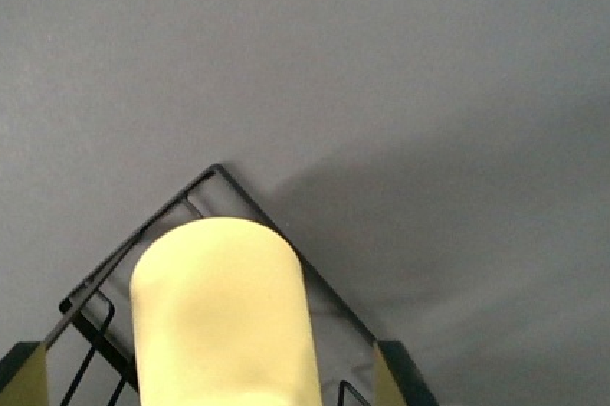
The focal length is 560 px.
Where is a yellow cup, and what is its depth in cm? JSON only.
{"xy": [225, 373], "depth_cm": 17.1}
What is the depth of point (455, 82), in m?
0.288
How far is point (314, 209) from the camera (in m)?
0.311
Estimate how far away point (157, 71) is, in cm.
30.5
